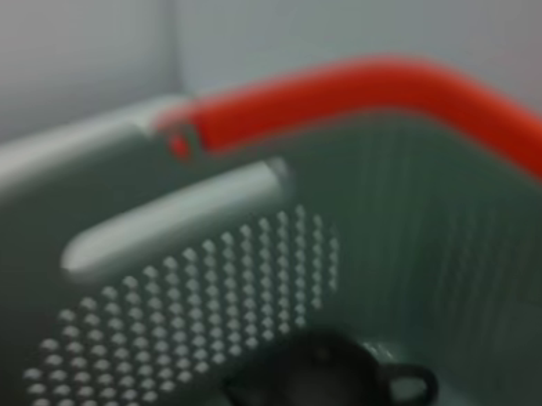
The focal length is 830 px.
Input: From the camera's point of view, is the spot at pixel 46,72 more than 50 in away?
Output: no
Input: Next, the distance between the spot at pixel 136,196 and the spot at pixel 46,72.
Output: Just about 15.1 in.
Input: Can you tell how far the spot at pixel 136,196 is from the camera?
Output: The depth is 14.4 in.
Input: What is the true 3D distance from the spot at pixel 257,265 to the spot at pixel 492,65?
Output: I'd say 6.3 in.
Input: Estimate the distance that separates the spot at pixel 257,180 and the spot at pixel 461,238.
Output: About 4.3 in apart.
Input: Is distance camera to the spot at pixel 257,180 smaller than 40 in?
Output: yes
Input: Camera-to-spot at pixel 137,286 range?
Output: The spot at pixel 137,286 sits about 15.5 in away.
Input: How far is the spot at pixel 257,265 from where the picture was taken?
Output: The depth is 17.0 in.
